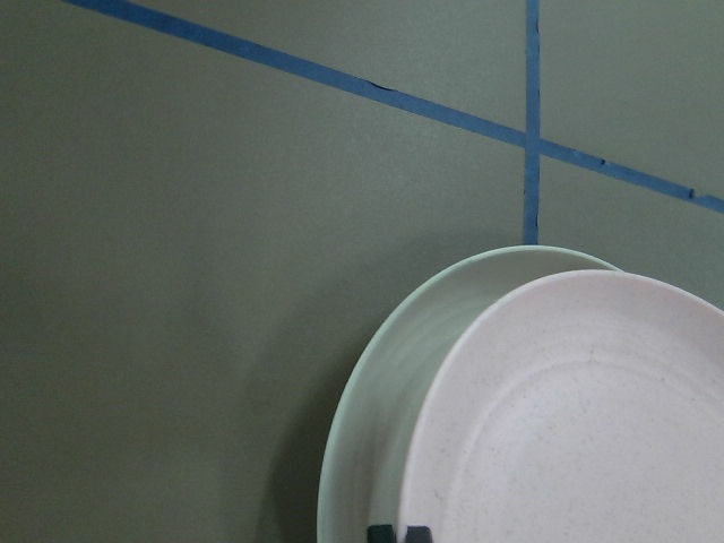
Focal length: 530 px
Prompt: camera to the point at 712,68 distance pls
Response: 37.2 cm.

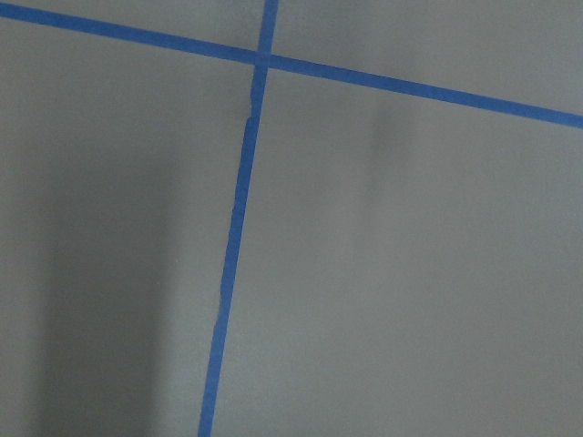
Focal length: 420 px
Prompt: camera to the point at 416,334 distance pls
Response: 34.3 cm.

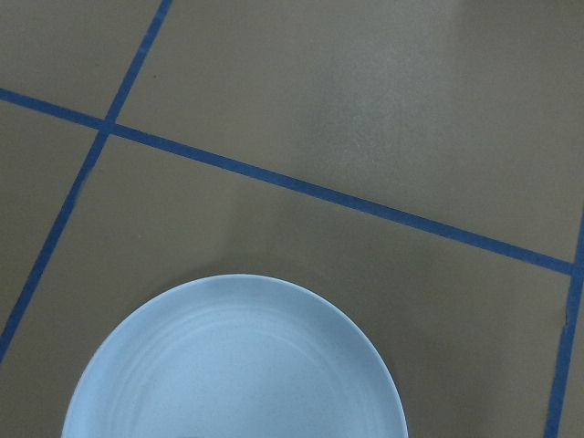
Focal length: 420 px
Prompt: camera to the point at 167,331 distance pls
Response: 30.8 cm.

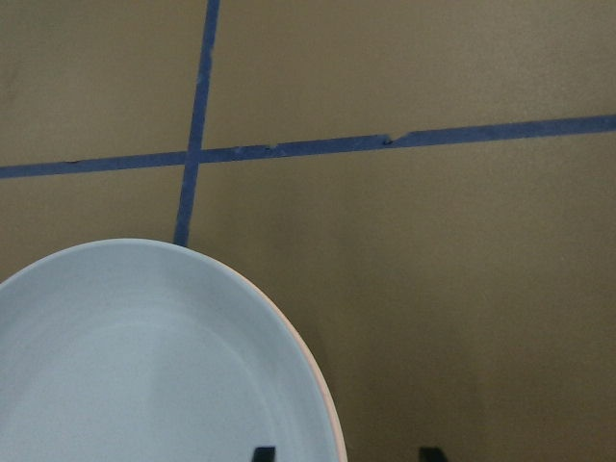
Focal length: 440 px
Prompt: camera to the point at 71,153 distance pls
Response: 32.6 cm.

